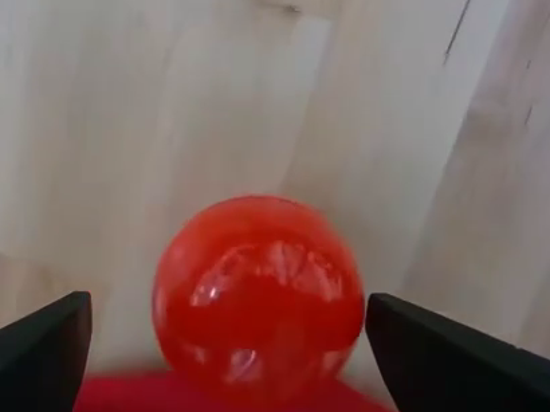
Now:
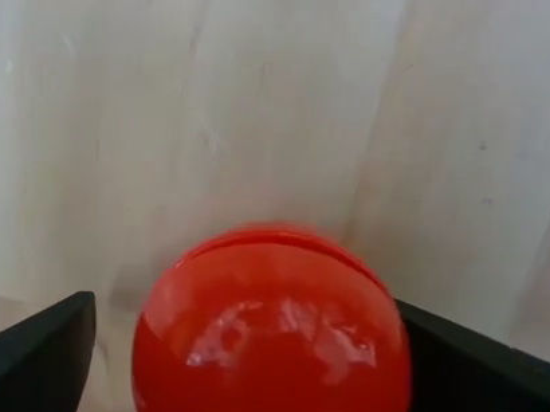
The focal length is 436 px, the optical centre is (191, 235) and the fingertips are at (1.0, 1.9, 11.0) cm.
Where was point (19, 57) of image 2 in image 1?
[29, 68]
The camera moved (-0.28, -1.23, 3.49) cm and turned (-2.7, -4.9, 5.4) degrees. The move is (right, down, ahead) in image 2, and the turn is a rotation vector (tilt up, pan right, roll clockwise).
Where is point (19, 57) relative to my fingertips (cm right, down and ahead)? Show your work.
Match in image 1: (29, 68)
Lens distortion: small
Corrected for the turn = (29, 68) rotated by (2.7, 4.9, -5.4) degrees = (52, 64)
Shift in x = 52 - 19 = 33 px
Pixels from centre = 52 - 191 = -139 px
Depth = (focal length * move right - pixels from centre * move ahead) / shift = (436 * (-0.28) - (-139) * 3.49) / 33 = (-122.08 - (-485.11)) / 33 = 363.03 / 33 = 11.0 cm
Right of the camera = (x - centre x) * depth / focal length = (19 - 191) * 11.0 / 436 = -4.3 cm
Down from the camera = (y - centre y) * depth / focal length = (57 - 235) * 11.0 / 436 = -4.5 cm
From the fingertips = (right, down, depth) - fingertips = (-4.3, -4.5, 11.0) - (1.0, 1.9, 11.0) = (-5.3, -6.4, 0.0) cm
Is that point where the fingertips would close? no
